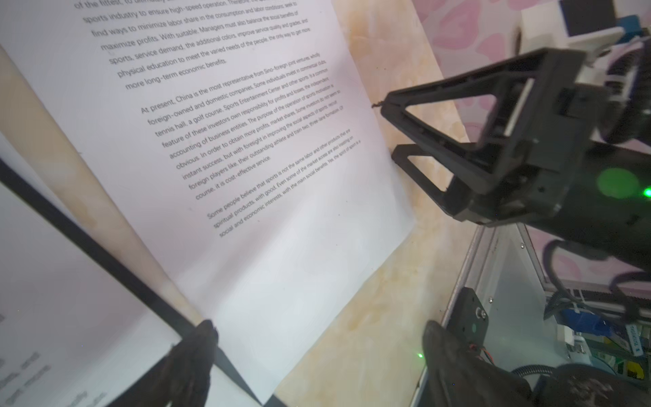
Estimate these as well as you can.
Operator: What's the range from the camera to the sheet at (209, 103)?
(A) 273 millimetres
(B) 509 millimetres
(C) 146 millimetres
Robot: C
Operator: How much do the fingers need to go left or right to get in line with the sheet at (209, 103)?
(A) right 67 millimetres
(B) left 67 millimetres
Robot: B
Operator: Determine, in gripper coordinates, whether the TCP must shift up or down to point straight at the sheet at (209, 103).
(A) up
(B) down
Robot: A
